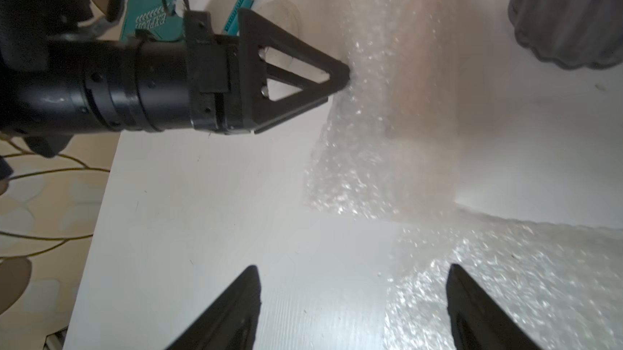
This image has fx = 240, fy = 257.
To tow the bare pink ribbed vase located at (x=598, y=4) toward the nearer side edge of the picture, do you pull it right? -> yes
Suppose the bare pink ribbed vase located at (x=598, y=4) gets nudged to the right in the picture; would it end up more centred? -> no
